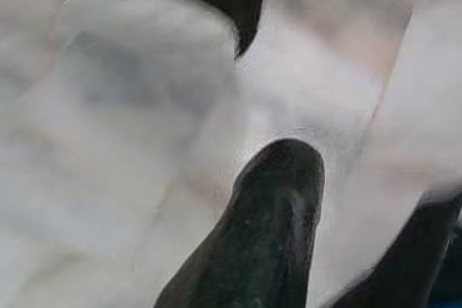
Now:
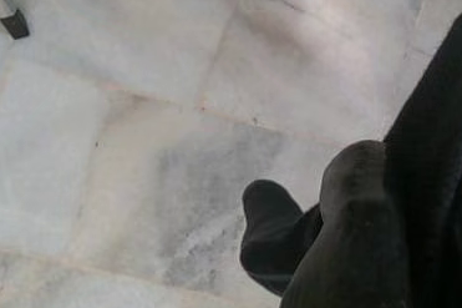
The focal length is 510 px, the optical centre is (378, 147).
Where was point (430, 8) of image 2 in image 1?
[360, 175]
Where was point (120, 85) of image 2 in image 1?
[55, 242]
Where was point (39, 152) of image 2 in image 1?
out of view
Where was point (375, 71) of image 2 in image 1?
hidden
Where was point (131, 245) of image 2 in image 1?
out of view
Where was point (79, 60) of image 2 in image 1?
[15, 216]
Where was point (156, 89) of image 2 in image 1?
[92, 246]
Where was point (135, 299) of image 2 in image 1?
out of view
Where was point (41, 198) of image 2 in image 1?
out of view
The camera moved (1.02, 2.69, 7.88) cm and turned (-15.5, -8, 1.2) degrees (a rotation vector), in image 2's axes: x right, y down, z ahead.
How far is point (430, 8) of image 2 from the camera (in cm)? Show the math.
Same point in image 1: (360, 175)
Lens distortion: small
With the camera's turn undone = (360, 175) rotated by (15.5, 8, -1.2) degrees = (431, 34)
Parallax in y = 34 - 8 = 26 px
Pixels from centre = 34 - 147 = -113 px
Depth = (focal length · move down - pixels from centre · move ahead) / parallax = (510 · 2.69 - (-113) · 7.88) / 26 = (1371.9 - (-890.44)) / 26 = 2262.34 / 26 = 87.0 cm
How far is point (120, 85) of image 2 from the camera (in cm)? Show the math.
Same point in image 1: (55, 242)
Lens distortion: small
With the camera's turn undone = (55, 242) rotated by (15.5, 8, -1.2) degrees = (151, 106)
Parallax in x = 151 - 120 = 31 px
Pixels from centre = 151 - 378 = -227 px
Depth = (focal length · move right - pixels from centre · move ahead) / parallax = (510 · 1.02 - (-227) · 7.88) / 31 = (520.2 - (-1788.76)) / 31 = 2308.96 / 31 = 74.5 cm
